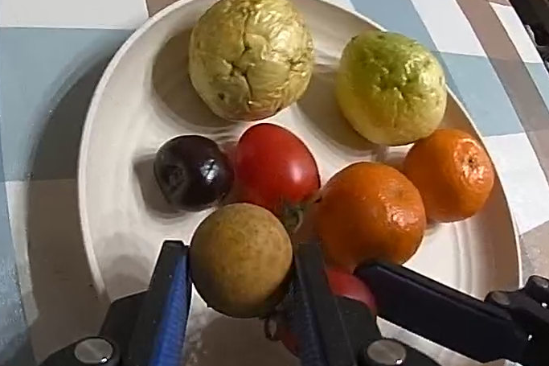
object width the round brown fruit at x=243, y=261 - 2.3 centimeters
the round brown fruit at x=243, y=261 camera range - 10.6 centimeters
